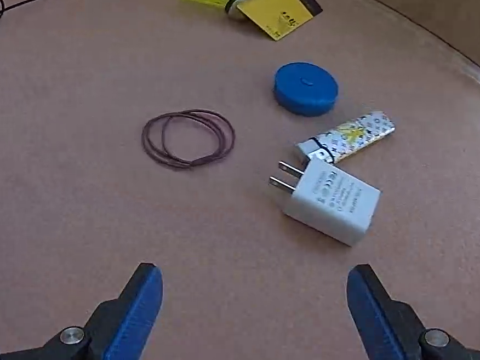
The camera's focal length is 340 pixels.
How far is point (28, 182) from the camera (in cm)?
19.1
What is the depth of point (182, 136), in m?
0.222
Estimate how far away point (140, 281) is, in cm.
9.8
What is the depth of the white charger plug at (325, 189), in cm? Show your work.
Physical size ≈ 3.7 cm
Endpoints: (308, 225), (336, 167)
Size in the image = √((336 - 308)² + (225 - 167)²) = 64 px
Distance = focal length · physical size / size in the image = 340 · 3.7 / 64 = 19.7 cm
